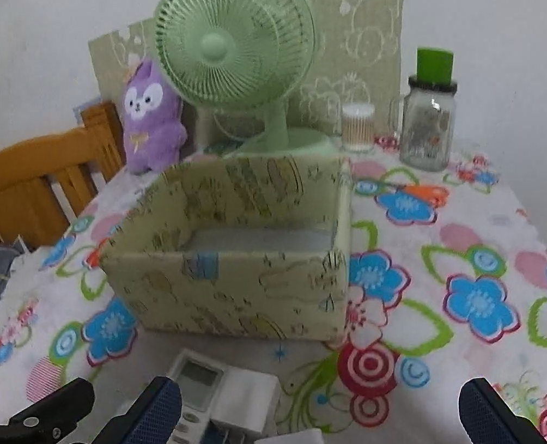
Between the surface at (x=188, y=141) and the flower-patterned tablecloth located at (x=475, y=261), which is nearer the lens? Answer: The flower-patterned tablecloth located at (x=475, y=261).
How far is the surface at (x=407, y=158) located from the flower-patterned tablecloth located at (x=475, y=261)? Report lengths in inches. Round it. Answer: 9 inches.
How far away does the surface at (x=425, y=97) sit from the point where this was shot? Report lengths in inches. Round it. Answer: 16 inches.
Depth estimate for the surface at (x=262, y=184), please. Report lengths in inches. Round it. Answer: 14 inches.
